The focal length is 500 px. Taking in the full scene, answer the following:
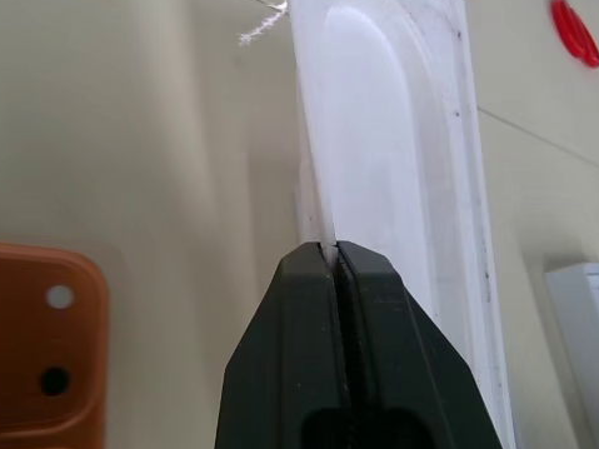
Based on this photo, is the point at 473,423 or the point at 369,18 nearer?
the point at 473,423

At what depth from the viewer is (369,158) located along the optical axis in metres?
0.148

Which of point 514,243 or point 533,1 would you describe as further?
point 533,1

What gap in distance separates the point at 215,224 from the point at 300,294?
0.365ft

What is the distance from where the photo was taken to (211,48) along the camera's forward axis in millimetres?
203

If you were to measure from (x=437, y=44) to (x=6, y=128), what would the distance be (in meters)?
0.142

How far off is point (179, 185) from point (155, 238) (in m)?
0.022

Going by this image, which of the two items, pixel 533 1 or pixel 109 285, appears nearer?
pixel 109 285

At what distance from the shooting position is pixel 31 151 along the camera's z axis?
143 millimetres

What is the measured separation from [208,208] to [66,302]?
64 mm

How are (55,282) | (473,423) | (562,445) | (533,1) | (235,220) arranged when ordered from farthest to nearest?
(533,1) → (562,445) → (235,220) → (55,282) → (473,423)

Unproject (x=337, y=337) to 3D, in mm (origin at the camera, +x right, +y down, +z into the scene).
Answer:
(5, 15, 67)

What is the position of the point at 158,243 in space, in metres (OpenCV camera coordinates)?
(-0.047, 0.006, 0.162)

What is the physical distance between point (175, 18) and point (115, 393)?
14.4cm

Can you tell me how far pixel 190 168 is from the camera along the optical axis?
7.03 inches

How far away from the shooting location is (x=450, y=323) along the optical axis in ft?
0.535

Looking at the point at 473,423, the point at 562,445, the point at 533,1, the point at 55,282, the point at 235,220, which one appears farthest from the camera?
the point at 533,1

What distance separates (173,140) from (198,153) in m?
0.010

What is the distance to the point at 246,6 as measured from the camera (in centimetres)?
22.4

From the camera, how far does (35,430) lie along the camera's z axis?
117mm

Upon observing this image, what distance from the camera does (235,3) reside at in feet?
0.722

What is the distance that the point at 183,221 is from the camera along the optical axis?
170mm

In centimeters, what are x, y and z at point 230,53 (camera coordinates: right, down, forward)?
(-3.0, -7.4, 20.9)
